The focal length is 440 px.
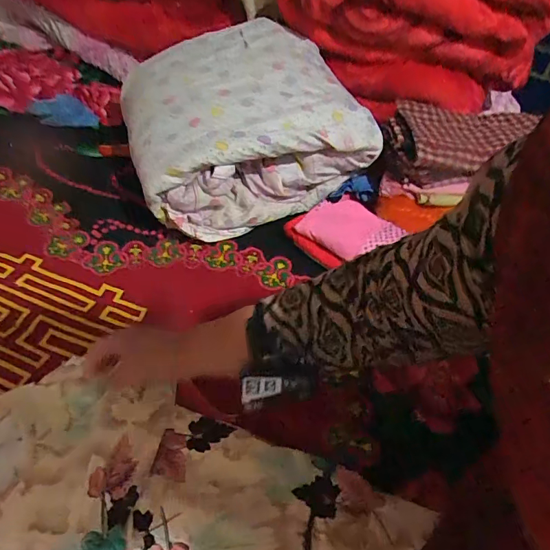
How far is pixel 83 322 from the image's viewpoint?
66.0 centimetres

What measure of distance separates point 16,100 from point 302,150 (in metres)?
0.724

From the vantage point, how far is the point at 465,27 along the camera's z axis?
79.8 centimetres

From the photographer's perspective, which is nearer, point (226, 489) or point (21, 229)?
point (226, 489)

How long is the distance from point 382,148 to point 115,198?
0.515m

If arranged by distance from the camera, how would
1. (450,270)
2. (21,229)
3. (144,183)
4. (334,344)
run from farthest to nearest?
(21,229) → (144,183) → (334,344) → (450,270)

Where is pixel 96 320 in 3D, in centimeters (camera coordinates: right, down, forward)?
(-26.8, 6.9, 66.4)

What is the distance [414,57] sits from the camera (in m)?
0.917

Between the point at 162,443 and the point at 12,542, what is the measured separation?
172mm

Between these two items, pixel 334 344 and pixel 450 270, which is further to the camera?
pixel 334 344

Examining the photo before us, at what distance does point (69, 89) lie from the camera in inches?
39.65

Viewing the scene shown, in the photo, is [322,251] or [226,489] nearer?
[226,489]

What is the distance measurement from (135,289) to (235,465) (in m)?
0.327

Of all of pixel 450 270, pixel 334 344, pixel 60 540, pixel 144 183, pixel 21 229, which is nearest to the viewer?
pixel 450 270

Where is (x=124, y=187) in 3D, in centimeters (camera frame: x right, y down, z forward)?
(-30.0, -17.5, 88.1)

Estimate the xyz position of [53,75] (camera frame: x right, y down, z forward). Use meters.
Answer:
(-0.530, -0.478, 1.060)

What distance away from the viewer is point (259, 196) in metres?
0.790

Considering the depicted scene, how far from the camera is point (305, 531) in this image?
471 mm

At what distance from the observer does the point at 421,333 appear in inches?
13.50

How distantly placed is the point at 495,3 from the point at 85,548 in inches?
37.31

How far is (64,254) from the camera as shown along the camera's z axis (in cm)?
74.5

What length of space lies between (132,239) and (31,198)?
22.5cm

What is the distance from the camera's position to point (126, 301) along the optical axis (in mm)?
693
